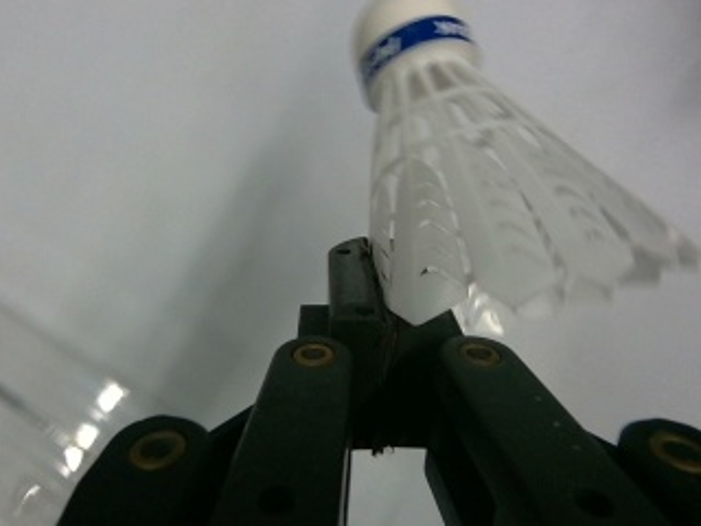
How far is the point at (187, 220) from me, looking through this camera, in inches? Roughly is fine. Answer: Around 10 inches.
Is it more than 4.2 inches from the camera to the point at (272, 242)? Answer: yes
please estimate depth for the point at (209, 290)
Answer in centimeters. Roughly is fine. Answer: Somewhere near 24 centimeters.
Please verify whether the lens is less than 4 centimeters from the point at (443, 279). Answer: no
